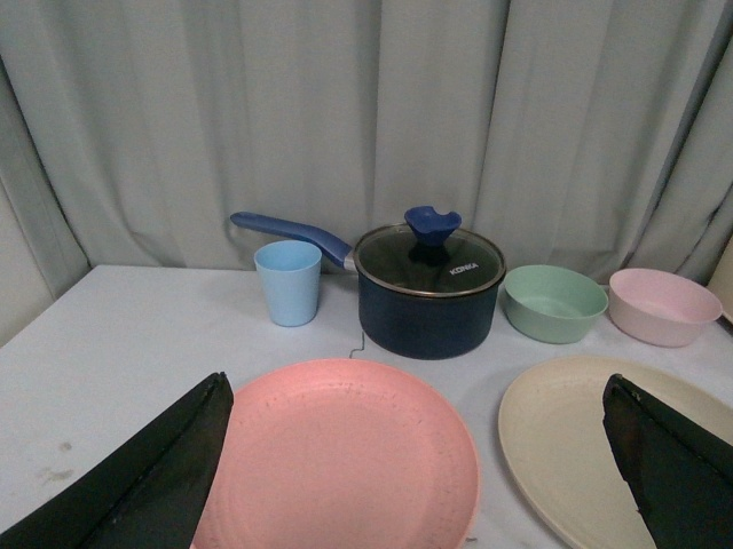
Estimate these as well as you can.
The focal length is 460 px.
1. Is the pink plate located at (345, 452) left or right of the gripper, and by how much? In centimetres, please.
2.7 cm to the left.
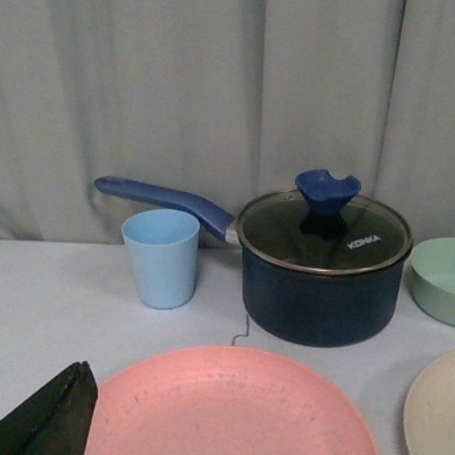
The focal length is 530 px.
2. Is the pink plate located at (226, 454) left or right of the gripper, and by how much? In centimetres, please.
2.7 cm to the left.
